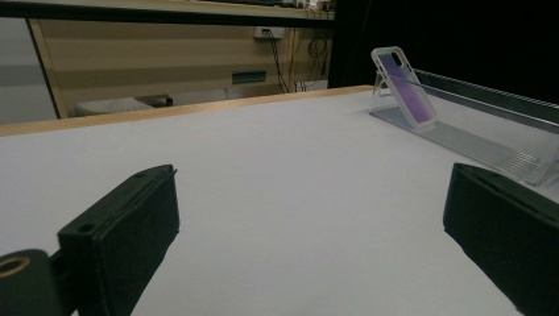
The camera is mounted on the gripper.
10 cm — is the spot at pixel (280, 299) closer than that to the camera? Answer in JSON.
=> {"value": false}
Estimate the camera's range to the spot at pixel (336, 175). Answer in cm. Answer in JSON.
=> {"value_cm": 31}
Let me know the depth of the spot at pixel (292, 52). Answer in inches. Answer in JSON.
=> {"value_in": 66}
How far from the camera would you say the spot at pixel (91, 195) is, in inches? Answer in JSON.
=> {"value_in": 10}
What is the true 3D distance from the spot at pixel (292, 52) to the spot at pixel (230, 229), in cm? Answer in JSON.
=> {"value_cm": 160}
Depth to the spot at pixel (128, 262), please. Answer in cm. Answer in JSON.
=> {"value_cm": 7}
